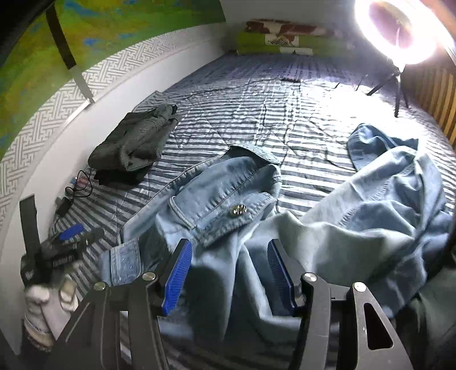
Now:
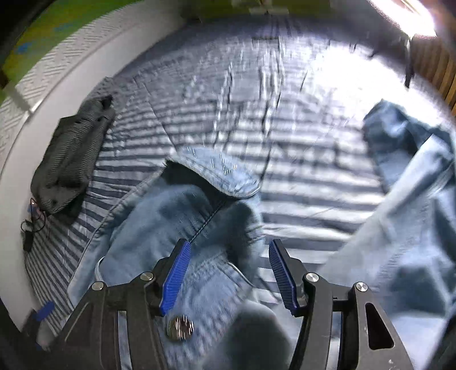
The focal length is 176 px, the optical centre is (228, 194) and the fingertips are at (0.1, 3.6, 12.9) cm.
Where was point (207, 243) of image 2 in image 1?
[251, 184]
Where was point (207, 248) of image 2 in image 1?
[250, 187]
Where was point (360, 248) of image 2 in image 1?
[337, 196]
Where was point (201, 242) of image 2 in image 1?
[247, 184]
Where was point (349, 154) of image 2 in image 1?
[335, 155]
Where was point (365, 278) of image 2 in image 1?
[339, 213]
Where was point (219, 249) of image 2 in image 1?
[257, 187]
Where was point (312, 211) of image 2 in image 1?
[309, 181]
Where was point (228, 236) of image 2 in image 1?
[264, 179]
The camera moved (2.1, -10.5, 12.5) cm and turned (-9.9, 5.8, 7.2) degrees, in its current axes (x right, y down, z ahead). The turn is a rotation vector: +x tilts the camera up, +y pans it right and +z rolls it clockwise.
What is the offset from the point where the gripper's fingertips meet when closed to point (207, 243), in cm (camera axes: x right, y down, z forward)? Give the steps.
In image 1: (251, 184)
Lens distortion: small
Corrected for the turn = (251, 184) rotated by (9.9, -5.8, -7.2) degrees = (230, 151)
Shift in y = 151 − 243 = -92 px
Pixels from centre = 151 − 194 = -43 px
Depth = (focal length × move down − pixels from centre × move ahead) / shift = (176 × (-10.5) − (-43) × 12.5) / (-92) = (-1848 − (-537.5)) / (-92) = -1310.5 / (-92) = 14.2 cm
Right of the camera = (x − centre x) × depth / focal length = (207 − 228) × 14.2 / 176 = -1.7 cm
Down from the camera = (y − centre y) × depth / focal length = (243 − 194) × 14.2 / 176 = 4.0 cm
From the fingertips = (right, down, depth) − fingertips = (-1.7, 4.0, 14.2) − (0.1, 3.6, 12.9) = (-1.8, 0.4, 1.3) cm
Between the fingers? maybe
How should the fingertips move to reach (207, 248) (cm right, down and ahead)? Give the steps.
In image 1: (250, 187)
Lens distortion: small
Corrected for the turn = (250, 187) rotated by (9.9, -5.8, -7.2) degrees = (229, 155)
Shift in y = 155 − 248 = -93 px
Pixels from centre = 155 − 194 = -39 px
Depth = (focal length × move down − pixels from centre × move ahead) / shift = (176 × (-10.5) − (-39) × 12.5) / (-93) = (-1848 − (-487.5)) / (-93) = -1360.5 / (-93) = 14.6 cm
Right of the camera = (x − centre x) × depth / focal length = (207 − 228) × 14.6 / 176 = -1.7 cm
Down from the camera = (y − centre y) × depth / focal length = (248 − 194) × 14.6 / 176 = 4.5 cm
From the fingertips = (right, down, depth) − fingertips = (-1.7, 4.5, 14.6) − (0.1, 3.6, 12.9) = (-1.8, 0.9, 1.7) cm
Between the fingers? maybe
